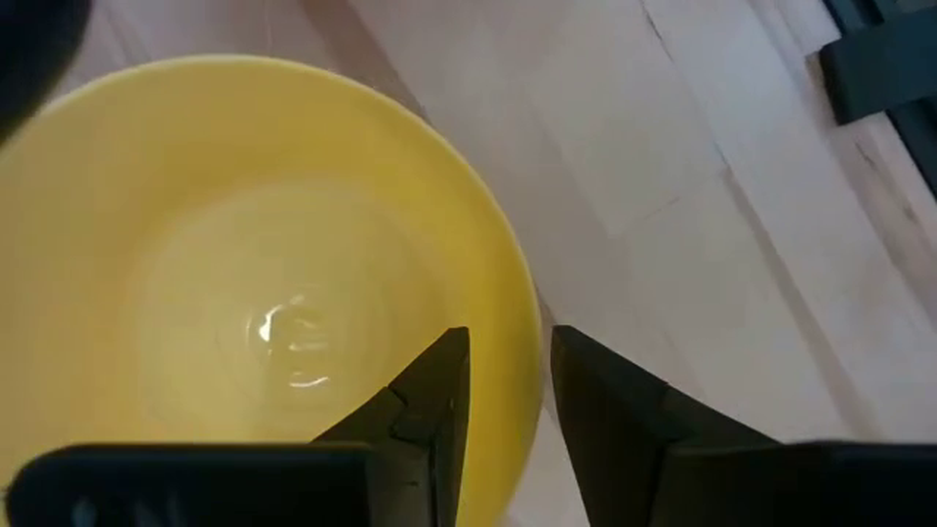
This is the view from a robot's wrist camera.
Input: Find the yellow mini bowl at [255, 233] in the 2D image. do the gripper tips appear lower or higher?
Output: Lower.
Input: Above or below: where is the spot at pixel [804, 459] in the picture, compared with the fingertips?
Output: Below.
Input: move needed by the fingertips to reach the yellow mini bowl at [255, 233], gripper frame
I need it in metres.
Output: Left 0.068 m; up 0.021 m; forward 0.024 m.
